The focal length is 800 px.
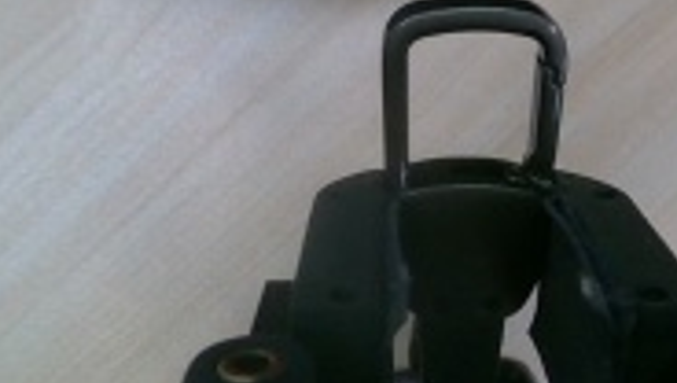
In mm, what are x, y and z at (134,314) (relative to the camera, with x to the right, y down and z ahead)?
(-45, 28, 182)

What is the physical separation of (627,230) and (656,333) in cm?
1.6

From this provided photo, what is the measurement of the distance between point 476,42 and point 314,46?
1.48 inches

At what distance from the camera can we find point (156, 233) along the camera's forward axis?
0.182m

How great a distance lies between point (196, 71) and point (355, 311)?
118 mm

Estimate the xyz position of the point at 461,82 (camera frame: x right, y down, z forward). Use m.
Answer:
(0.029, -0.025, 0.185)

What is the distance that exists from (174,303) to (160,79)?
5.0 centimetres

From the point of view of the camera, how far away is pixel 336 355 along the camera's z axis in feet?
0.242

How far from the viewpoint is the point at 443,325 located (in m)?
0.094

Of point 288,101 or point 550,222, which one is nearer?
point 550,222

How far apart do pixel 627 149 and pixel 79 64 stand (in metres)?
0.128

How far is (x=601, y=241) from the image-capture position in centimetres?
8.4

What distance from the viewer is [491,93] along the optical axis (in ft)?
0.608

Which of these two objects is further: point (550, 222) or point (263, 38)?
point (263, 38)

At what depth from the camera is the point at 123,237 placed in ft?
0.595

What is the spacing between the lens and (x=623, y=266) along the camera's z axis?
80mm

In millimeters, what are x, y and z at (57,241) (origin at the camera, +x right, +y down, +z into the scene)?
(-62, 11, 180)

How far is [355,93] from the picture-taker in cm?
18.3

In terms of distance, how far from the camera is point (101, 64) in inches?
7.05
